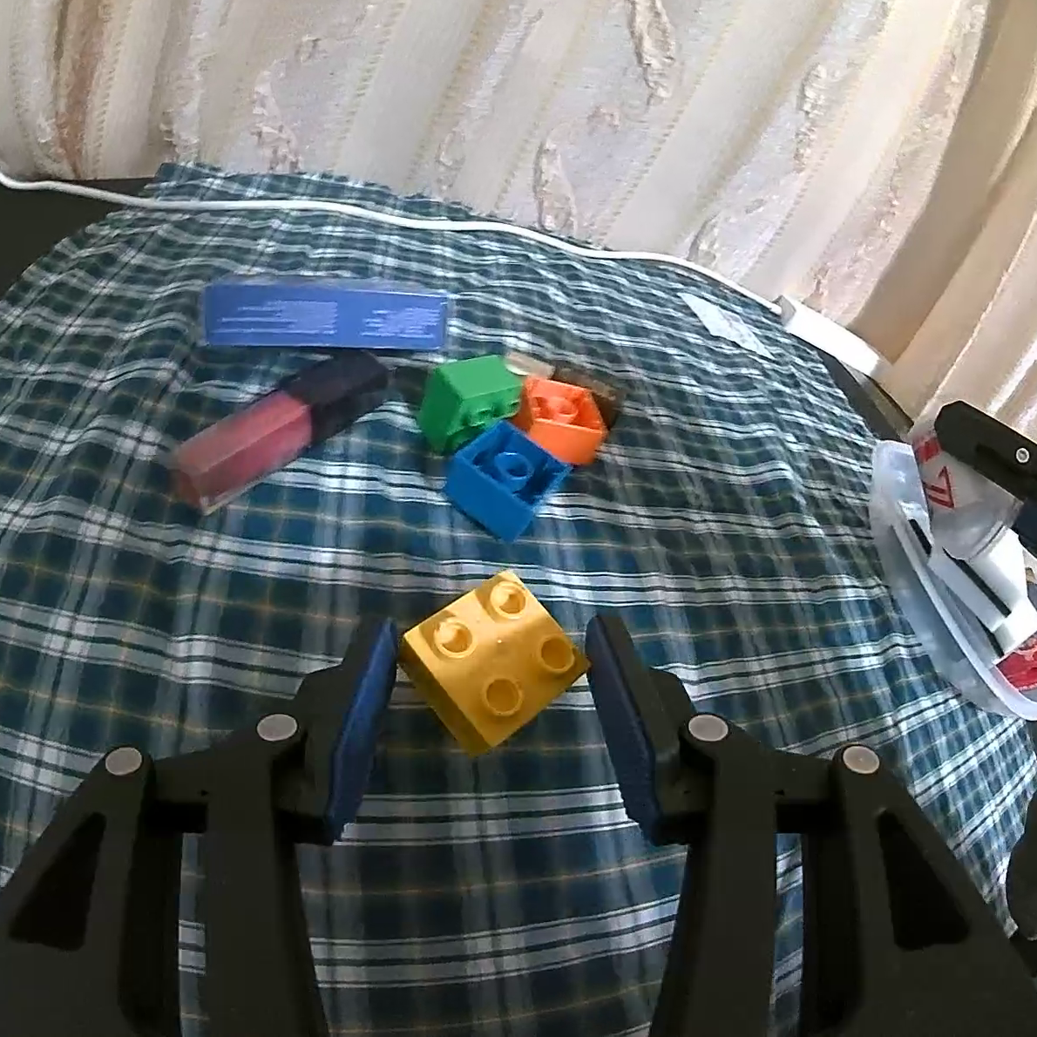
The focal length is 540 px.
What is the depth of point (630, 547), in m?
0.20
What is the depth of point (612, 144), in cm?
38.9
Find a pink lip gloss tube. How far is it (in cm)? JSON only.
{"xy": [279, 441], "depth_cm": 17.0}
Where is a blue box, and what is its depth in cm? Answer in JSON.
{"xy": [327, 321], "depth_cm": 19.5}
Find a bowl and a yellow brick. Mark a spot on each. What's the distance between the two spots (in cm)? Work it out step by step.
Bowl: pixel (899, 550), depth ≈ 22.5 cm
Yellow brick: pixel (492, 672), depth ≈ 10.8 cm
Difference in the image plane ≈ 22.2 cm
Depth difference = 22.5 - 10.8 = 11.7 cm
Straight-line distance = √(difference in the image plane² + depth difference²) = √(22.2² + 11.7²) = 25.1 cm
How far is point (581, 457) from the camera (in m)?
0.22
